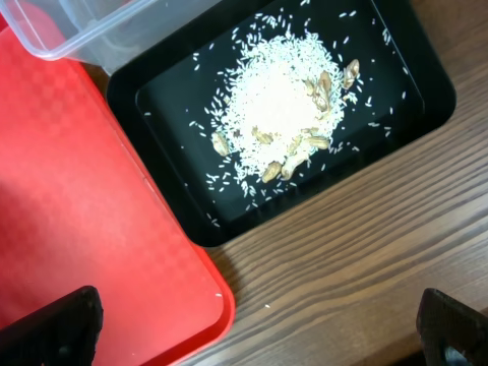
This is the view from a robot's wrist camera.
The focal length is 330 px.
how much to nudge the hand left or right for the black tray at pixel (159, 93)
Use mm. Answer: Left by 103 mm
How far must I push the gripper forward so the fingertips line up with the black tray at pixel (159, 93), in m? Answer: ~0.269 m
